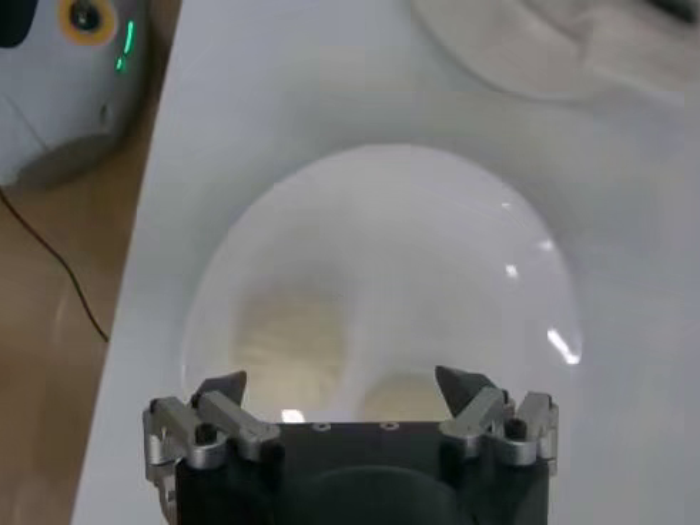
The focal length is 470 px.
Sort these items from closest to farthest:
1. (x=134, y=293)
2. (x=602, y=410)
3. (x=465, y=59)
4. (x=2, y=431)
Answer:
1. (x=134, y=293)
2. (x=465, y=59)
3. (x=602, y=410)
4. (x=2, y=431)

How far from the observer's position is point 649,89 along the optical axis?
270mm

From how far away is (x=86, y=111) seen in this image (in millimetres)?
775

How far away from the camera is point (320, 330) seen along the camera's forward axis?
34.1 centimetres

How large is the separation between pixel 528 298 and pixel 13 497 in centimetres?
108.1

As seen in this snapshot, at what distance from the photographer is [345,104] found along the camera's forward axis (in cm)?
35.1

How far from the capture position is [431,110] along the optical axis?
0.373m

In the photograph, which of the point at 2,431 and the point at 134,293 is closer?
the point at 134,293

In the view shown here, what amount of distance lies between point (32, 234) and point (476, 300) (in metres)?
0.916

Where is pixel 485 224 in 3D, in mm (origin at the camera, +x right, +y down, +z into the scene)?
(104, -29, 370)

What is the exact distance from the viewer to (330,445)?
15.1cm

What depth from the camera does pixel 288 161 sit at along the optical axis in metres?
0.338

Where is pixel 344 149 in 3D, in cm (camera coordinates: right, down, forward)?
(-0.5, -8.4, 35.1)

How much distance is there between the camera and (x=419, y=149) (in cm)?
33.8

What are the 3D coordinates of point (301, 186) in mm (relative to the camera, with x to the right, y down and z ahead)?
(-33, -51, 317)

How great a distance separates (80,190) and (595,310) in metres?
0.952

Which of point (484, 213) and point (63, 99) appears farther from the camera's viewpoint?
point (63, 99)

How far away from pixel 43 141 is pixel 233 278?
0.656 m

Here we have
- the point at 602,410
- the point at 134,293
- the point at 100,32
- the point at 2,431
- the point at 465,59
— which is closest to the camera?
the point at 134,293

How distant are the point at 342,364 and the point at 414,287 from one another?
0.262 feet

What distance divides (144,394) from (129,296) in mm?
68

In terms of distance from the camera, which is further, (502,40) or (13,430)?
(13,430)

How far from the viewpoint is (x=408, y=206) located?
1.162 ft
